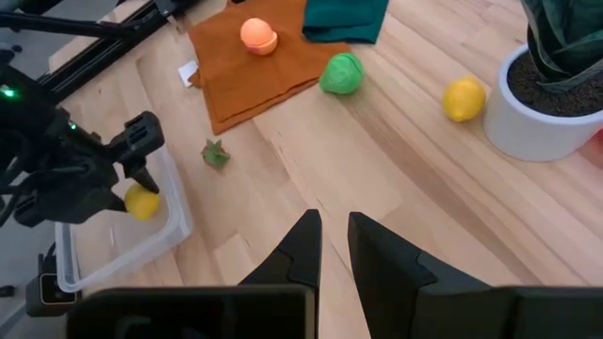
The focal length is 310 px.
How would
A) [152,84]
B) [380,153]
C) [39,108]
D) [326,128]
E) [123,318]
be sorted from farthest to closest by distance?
[152,84] > [326,128] > [380,153] > [39,108] > [123,318]

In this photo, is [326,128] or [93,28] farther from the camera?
[93,28]

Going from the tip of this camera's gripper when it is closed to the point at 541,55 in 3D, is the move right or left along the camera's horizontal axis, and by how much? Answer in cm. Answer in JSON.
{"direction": "right", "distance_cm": 16.8}

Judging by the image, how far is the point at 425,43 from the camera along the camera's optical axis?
0.410m

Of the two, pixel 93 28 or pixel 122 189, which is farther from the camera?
pixel 93 28

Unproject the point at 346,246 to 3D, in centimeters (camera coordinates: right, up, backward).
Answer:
(5.2, -8.1, -33.8)

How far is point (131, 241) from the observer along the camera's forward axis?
1.417 feet

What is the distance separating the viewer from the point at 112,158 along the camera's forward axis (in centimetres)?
34.9

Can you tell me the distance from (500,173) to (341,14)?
31.6 centimetres

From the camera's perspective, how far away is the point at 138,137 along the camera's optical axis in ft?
1.113

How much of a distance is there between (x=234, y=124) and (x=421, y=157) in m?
0.264

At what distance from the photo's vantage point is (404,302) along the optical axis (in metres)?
0.064

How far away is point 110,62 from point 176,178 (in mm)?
367

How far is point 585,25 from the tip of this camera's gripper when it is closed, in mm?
238

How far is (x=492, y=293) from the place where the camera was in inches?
1.57

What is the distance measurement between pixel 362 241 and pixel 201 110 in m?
0.457

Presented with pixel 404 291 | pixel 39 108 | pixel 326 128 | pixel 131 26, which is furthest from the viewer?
pixel 131 26

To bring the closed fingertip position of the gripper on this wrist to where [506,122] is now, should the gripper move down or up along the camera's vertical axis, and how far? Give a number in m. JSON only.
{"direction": "up", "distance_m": 0.066}

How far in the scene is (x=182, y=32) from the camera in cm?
59.4

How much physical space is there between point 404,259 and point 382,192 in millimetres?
287

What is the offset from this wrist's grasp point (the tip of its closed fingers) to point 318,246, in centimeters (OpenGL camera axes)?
(-0.6, 0.0, 3.3)

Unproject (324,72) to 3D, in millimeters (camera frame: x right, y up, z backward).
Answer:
(34, 132, -403)

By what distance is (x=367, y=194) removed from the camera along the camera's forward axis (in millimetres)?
353

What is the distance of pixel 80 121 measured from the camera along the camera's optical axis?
0.587 metres

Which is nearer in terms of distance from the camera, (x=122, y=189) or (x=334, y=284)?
(x=334, y=284)

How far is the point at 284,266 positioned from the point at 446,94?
33.8 cm

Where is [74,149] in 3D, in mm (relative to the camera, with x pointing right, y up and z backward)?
(-223, 24, -303)
